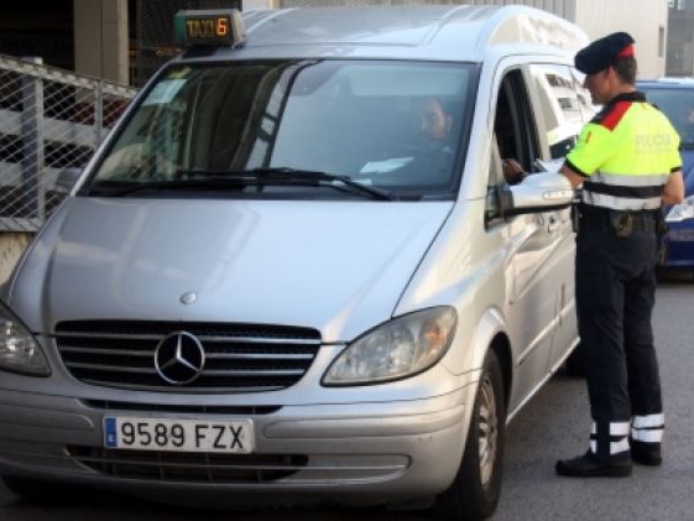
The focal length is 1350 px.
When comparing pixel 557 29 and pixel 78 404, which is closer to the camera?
pixel 78 404

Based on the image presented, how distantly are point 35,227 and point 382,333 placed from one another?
6.65 metres

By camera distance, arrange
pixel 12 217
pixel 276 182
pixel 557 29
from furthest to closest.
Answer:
pixel 12 217, pixel 557 29, pixel 276 182

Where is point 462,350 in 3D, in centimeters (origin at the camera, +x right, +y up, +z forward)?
(41, -32, 479)

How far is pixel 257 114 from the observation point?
5.95 m

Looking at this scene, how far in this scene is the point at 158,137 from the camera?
6.01 meters

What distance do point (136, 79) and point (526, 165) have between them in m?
16.8

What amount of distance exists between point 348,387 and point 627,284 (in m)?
1.93

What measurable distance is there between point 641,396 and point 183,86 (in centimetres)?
255

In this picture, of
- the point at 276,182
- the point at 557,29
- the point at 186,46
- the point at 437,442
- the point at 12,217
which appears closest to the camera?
the point at 437,442

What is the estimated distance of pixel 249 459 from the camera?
15.1 ft

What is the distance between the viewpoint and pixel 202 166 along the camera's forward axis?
5.76 metres

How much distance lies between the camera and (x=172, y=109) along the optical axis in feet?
20.3

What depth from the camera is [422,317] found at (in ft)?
15.4

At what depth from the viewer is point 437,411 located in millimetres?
4617

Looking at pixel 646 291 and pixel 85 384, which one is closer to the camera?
pixel 85 384

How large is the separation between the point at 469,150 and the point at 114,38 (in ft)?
54.2

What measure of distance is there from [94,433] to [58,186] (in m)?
1.65

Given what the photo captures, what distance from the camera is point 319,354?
4.58 metres

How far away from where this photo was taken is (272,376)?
181 inches

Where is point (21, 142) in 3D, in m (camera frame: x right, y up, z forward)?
(-2.58, 0.93, 10.82)

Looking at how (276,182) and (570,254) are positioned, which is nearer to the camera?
(276,182)

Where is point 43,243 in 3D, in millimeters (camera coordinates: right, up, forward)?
(-1195, 68, 5370)
